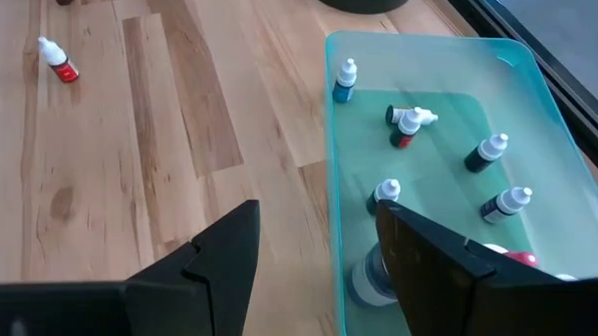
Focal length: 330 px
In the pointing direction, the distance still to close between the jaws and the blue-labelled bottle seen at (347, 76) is 220mm.
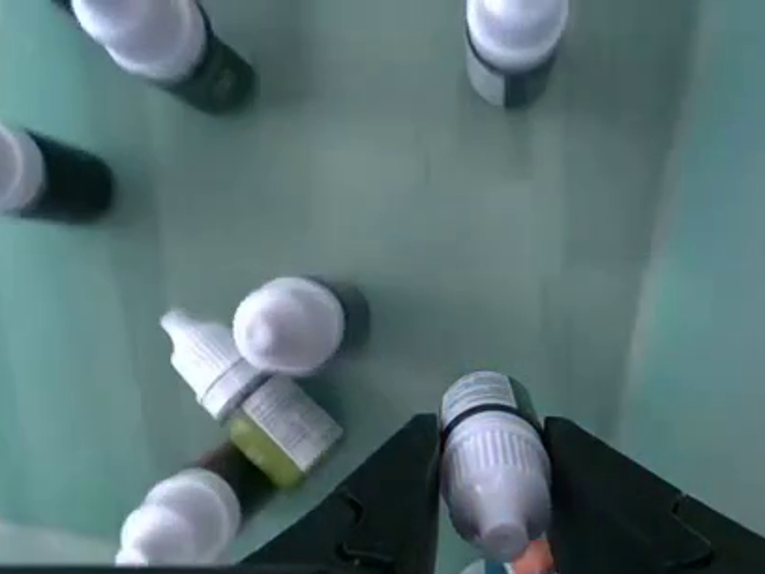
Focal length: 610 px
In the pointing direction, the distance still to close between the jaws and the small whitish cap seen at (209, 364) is 20mm.
